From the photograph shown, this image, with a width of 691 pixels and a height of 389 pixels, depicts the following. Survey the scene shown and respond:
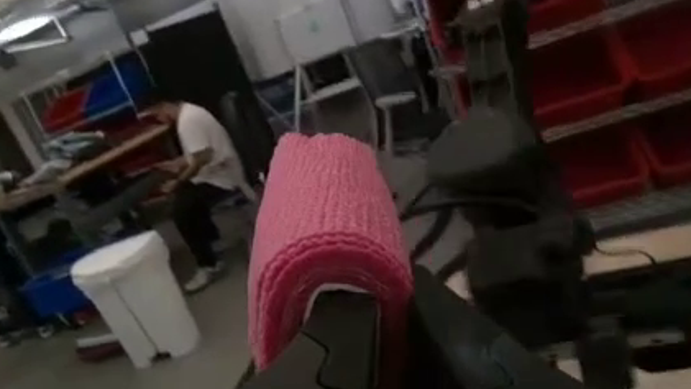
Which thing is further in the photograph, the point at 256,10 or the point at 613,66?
the point at 256,10

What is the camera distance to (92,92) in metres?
4.775

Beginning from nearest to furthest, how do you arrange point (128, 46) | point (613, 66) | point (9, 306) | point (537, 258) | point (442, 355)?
point (442, 355) < point (537, 258) < point (613, 66) < point (9, 306) < point (128, 46)

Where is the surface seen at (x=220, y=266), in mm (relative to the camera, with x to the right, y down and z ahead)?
(-807, 467, 3425)

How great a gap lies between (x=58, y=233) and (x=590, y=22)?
131.81 inches

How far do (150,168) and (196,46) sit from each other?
135.8cm

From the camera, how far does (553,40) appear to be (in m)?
1.737

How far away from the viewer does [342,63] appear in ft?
16.104

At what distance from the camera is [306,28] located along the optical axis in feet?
15.909

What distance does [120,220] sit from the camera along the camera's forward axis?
138.58 inches

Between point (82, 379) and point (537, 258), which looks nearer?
point (537, 258)

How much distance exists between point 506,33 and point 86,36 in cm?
585.5

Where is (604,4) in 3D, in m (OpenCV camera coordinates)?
(0.833, -0.612, 1.707)

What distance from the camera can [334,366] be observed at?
64 mm

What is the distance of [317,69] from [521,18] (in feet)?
14.830

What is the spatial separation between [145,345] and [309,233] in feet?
9.226

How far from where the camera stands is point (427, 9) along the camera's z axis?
189.1 cm

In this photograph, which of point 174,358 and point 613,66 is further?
point 174,358

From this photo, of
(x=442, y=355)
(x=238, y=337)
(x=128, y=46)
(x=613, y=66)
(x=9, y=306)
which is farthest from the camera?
(x=128, y=46)

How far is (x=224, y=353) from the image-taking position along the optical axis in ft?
8.211

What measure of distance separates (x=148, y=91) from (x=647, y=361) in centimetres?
492.1

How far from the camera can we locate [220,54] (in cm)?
464.9

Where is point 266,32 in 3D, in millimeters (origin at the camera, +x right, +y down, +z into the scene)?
(-734, -1510, 4936)
